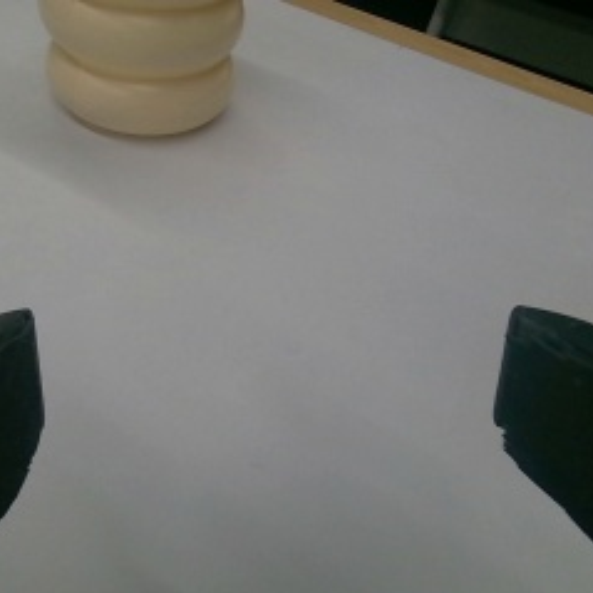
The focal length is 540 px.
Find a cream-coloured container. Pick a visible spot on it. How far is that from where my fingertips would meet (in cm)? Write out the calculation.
Where the fingertips would meet: at (264, 328), depth ≈ 11.2 cm
Cream-coloured container: at (140, 73), depth ≈ 25.3 cm
Forward = object depth - fingertip depth = 25.3 - 11.2 = 14.1 cm
Right of the fingertips ≈ -4.7 cm
Down from the fingertips ≈ -11.2 cm
Straight-line distance = √(forward² + right² + down²) = √(14.1² + (-4.7)² + (-11.2)²) = 18.6 cm
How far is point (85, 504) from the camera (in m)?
0.16
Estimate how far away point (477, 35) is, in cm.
152.9
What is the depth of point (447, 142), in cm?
32.9
